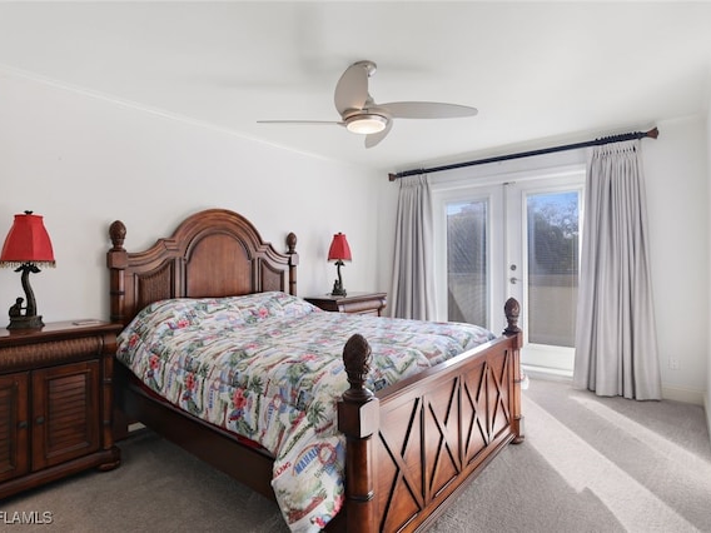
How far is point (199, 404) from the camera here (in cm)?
209

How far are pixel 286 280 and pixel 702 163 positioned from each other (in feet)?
12.6

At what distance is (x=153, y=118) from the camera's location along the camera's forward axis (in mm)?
3215

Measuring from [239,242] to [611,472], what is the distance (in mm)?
3235

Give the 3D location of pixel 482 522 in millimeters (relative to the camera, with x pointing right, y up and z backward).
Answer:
(599, -1203, -1882)

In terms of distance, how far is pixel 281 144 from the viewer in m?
4.11

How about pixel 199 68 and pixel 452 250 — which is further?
pixel 452 250

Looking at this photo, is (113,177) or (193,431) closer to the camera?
(193,431)

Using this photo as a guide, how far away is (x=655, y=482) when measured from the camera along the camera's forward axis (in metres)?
2.17

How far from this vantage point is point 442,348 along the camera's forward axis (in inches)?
87.9

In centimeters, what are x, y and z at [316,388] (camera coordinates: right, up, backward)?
(-16, -49, -163)

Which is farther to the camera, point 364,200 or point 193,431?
point 364,200

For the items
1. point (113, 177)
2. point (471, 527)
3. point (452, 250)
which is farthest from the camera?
point (452, 250)

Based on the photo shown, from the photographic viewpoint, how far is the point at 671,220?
3.41 meters

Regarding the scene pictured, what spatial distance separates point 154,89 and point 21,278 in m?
1.47

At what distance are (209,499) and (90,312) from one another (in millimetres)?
1589

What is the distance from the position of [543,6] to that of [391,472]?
86.9 inches

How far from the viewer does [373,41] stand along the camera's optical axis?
220 centimetres

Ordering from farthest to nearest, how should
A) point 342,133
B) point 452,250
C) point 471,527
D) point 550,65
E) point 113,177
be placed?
point 452,250 > point 342,133 > point 113,177 > point 550,65 > point 471,527

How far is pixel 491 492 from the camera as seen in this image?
212 centimetres

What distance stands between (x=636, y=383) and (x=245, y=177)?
155 inches

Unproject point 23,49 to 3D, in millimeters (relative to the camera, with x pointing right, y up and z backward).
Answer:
(-1870, 1224, -2333)

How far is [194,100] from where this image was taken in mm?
3026
